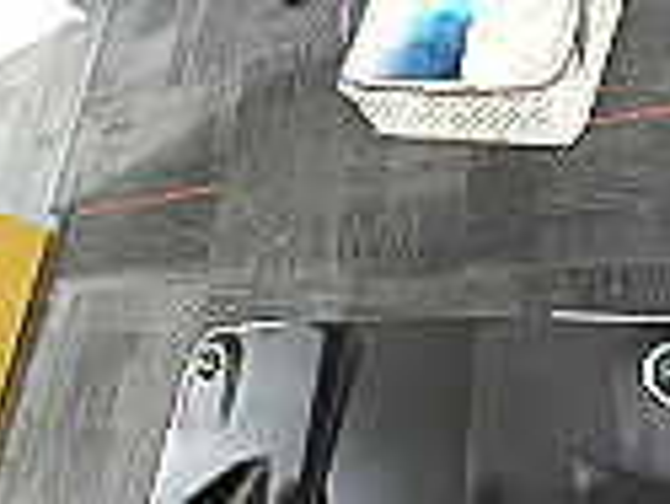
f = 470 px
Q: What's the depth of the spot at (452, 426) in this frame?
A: 48.9 centimetres
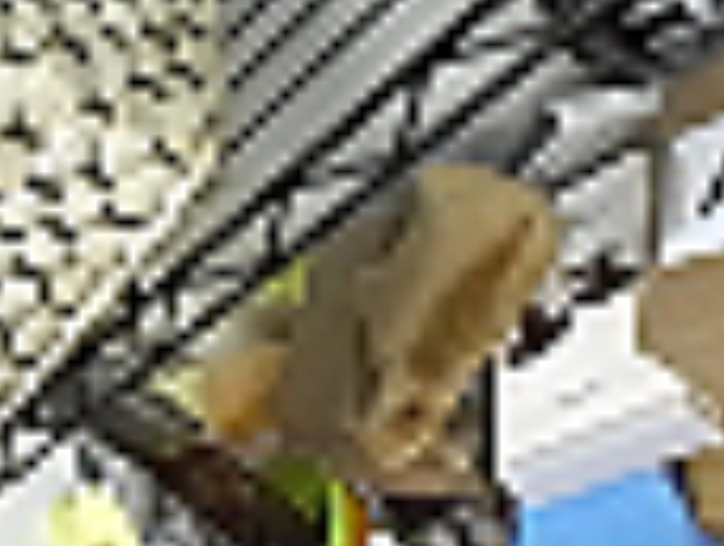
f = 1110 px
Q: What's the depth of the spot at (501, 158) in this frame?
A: 80.9 centimetres
